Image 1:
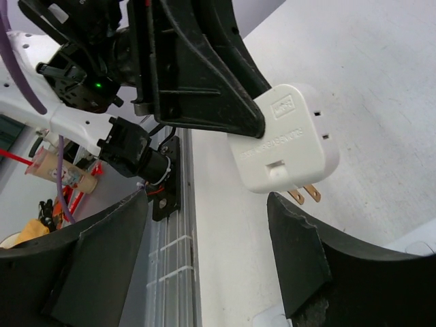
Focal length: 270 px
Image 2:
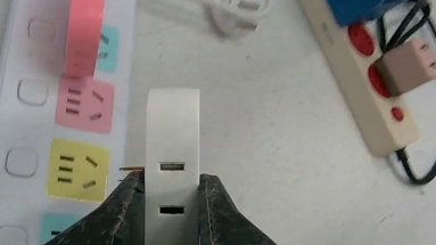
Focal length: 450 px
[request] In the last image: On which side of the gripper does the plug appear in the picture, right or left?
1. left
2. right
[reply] 2.
